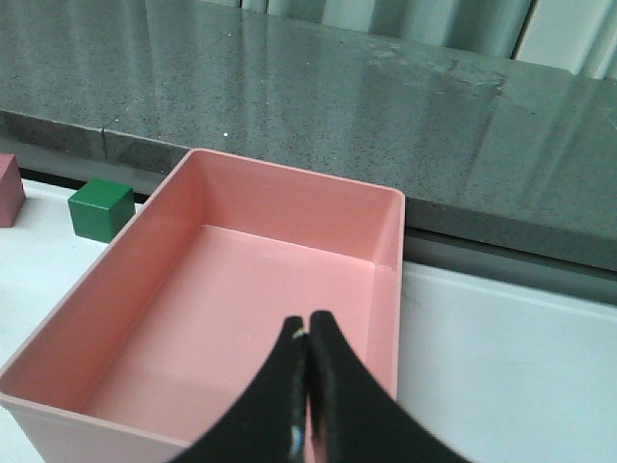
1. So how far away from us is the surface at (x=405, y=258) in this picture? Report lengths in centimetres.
56.2 centimetres
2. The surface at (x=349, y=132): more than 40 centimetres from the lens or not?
Yes
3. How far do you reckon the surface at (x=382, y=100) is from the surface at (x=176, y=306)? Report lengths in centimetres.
43.6 centimetres
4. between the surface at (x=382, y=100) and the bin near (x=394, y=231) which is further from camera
The surface at (x=382, y=100)
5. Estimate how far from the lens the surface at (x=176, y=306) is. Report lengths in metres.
0.456 metres
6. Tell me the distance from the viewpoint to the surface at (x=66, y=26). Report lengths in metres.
0.784 metres
